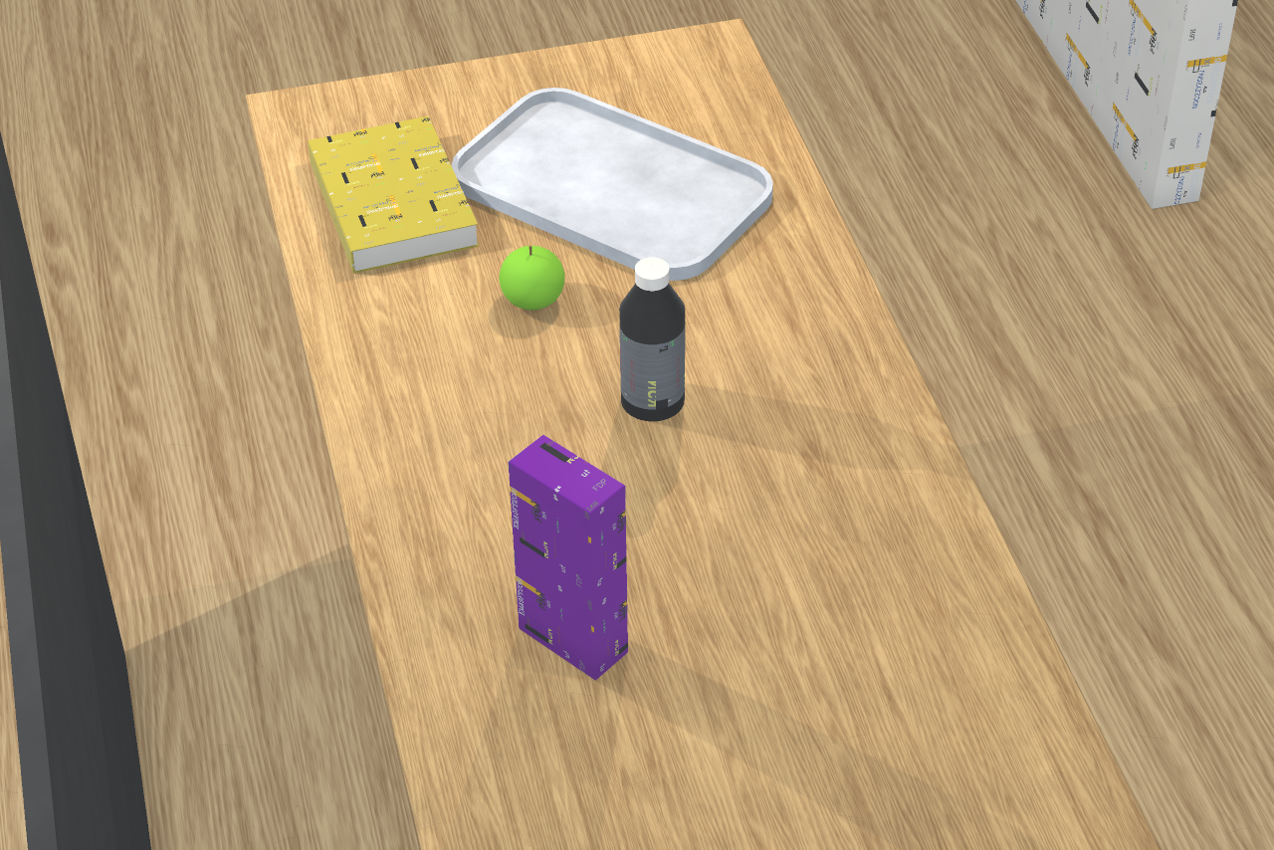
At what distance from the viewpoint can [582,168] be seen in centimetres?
244.3

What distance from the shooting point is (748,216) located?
2.366m

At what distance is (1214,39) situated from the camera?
11.549 feet

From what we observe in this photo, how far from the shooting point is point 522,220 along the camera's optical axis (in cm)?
238.7

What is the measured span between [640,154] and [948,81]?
1.626 m

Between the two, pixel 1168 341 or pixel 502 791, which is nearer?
pixel 502 791

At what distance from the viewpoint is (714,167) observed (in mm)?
2442

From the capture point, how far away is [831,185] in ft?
12.395

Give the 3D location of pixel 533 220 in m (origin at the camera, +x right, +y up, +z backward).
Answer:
(-0.102, 0.202, -2.376)

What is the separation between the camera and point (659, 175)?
243.3 cm

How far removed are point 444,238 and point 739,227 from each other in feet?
0.943

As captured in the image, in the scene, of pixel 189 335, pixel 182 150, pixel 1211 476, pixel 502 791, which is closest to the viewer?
pixel 502 791

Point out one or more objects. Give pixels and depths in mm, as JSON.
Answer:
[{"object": "book", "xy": [392, 194], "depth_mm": 2375}, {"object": "tray", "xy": [613, 181], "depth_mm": 2427}]

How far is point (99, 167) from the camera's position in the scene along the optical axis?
150.66 inches

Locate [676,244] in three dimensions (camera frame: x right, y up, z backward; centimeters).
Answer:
(3.8, 17.7, -235.5)

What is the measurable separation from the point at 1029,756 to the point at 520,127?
0.927 m

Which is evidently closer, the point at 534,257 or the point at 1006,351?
the point at 534,257

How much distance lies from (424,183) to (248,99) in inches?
10.67
